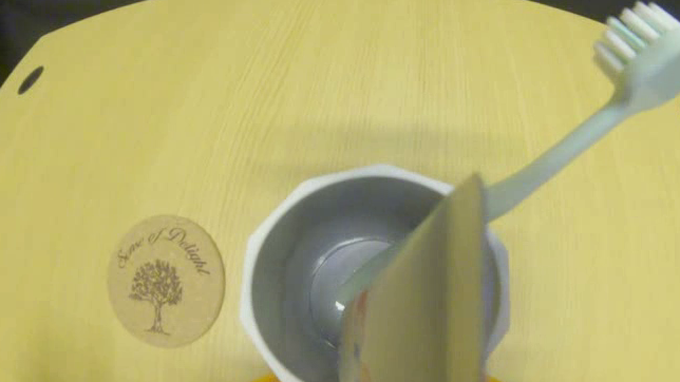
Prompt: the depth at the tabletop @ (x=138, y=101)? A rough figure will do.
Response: It's roughly 24 centimeters from the lens.

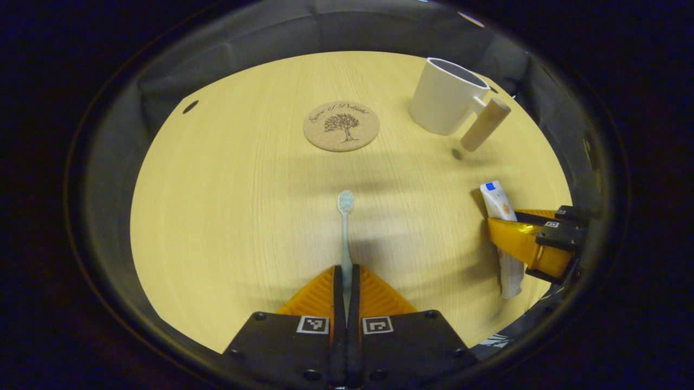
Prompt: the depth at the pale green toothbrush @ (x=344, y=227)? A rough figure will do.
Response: It's roughly 17 centimeters from the lens.

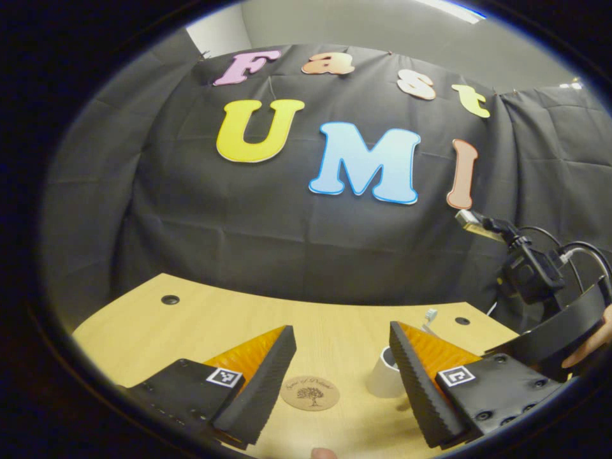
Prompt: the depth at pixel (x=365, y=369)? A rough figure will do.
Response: It's roughly 31 centimeters from the lens.

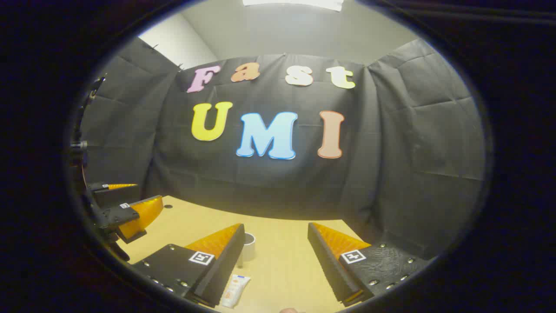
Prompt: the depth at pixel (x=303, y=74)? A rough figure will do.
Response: It's roughly 81 centimeters from the lens.

